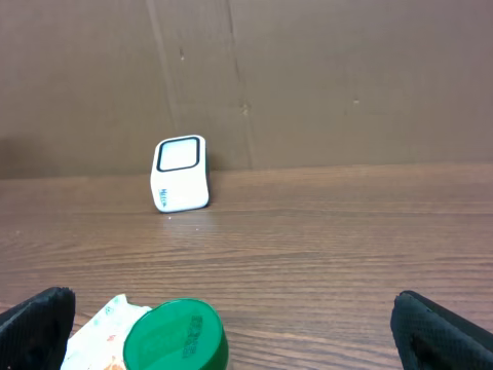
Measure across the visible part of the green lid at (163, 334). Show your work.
Physical size ≈ 6.5 cm
Edge pixels: (128, 334), (224, 334)
Size in pixels = 224 − 128 = 96 px
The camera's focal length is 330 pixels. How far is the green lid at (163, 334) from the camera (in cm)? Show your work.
Depth = focal length × physical size ÷ size in pixels = 330 × 6.5 ÷ 96 = 22.3 cm
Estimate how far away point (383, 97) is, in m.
0.54
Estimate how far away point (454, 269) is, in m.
0.34
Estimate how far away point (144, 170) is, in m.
0.74
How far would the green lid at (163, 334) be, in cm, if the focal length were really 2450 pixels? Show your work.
Depth = focal length × physical size ÷ size in pixels = 2450 × 6.5 ÷ 96 = 165.9 cm
